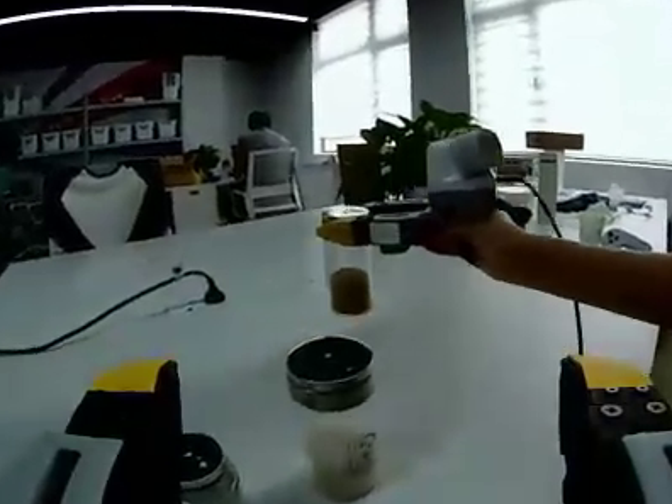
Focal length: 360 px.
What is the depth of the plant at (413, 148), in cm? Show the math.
Physical size ≈ 29.6 cm
Edges: (380, 162), (474, 123)
Size in the image = √((474 - 380)² + (162 - 123)²) = 102 px
Depth = focal length · physical size / size in the image = 360 · 29.6 / 102 = 104.5 cm
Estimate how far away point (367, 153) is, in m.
1.143
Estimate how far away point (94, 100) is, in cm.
362.4
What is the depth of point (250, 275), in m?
0.675
